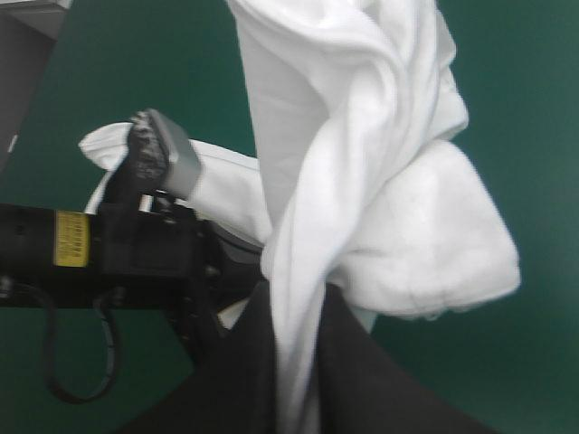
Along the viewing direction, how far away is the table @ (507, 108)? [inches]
11.1 in.

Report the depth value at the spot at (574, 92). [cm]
26.3 cm.

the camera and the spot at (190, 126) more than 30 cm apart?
Yes.

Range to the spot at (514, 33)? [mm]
291 mm.

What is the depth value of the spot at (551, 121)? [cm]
26.7 cm.

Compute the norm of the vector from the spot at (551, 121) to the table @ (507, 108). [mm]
27 mm.

